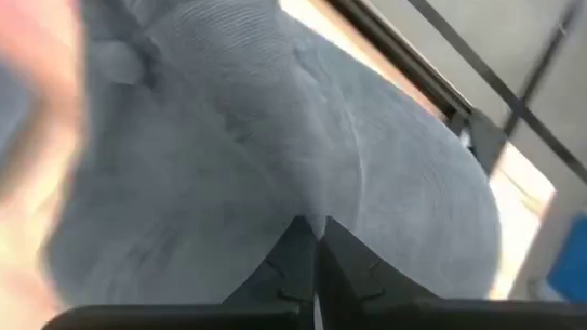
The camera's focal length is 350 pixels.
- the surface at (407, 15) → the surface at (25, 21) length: 158.5 cm
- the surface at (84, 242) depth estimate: 15.0 cm
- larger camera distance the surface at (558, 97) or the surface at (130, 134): The surface at (558, 97)
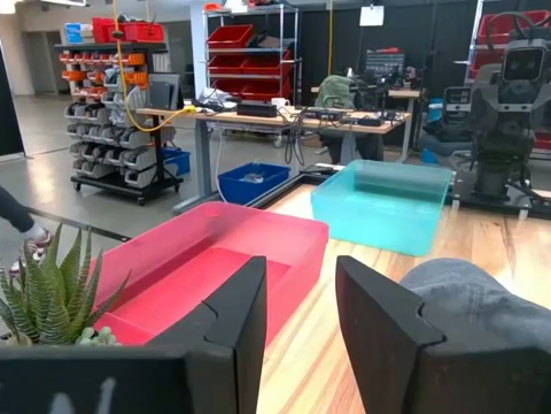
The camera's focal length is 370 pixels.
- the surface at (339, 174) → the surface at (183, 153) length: 311.2 cm
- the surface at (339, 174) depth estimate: 69.7 cm
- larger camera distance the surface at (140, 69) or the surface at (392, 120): The surface at (140, 69)
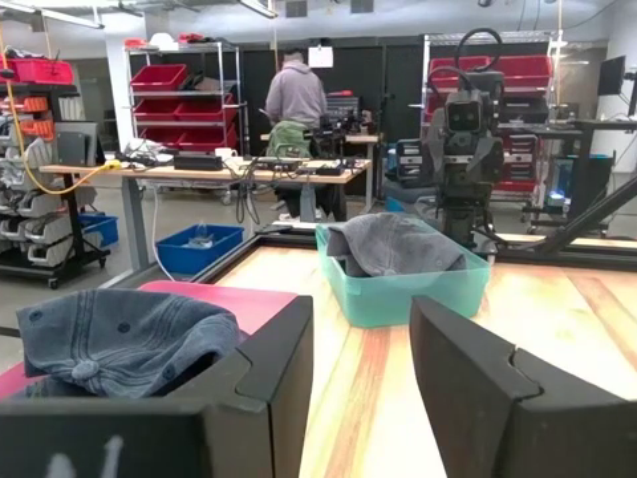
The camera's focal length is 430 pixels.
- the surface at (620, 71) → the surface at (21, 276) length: 474.8 cm
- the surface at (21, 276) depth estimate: 296.7 cm
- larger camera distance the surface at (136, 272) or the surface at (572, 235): The surface at (136, 272)
